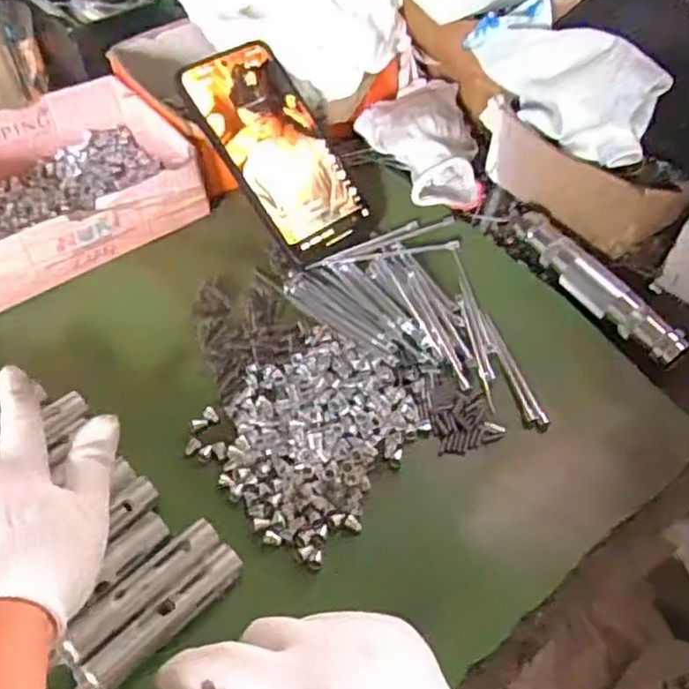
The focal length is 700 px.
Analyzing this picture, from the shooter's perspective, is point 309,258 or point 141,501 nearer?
point 141,501

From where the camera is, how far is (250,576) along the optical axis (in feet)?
1.17

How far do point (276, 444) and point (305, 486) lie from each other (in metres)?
0.03

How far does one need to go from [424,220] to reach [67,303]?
251mm

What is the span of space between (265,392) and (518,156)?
0.25 meters

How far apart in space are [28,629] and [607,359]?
35.0 centimetres

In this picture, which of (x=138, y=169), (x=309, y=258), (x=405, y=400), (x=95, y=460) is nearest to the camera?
(x=95, y=460)

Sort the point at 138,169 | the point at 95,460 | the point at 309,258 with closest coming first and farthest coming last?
1. the point at 95,460
2. the point at 309,258
3. the point at 138,169

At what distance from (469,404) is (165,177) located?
0.25m

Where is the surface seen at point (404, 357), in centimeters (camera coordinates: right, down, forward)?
(3.8, 0.8, 43.8)

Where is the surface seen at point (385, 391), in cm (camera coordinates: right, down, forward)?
(2.5, 2.8, 42.2)

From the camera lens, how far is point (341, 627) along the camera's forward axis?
0.942 ft

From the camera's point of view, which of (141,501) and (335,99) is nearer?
(141,501)

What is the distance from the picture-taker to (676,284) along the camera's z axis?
0.47 m

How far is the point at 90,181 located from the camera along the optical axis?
532 mm

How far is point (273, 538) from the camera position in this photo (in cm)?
36.7

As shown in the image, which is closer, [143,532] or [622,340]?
[143,532]

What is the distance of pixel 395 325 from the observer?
452 mm

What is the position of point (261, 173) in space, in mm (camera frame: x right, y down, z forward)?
(-56, -117, 481)

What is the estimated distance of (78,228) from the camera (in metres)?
0.45

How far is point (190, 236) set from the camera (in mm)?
496

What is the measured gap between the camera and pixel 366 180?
1.738ft

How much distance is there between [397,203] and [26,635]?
36.3 centimetres
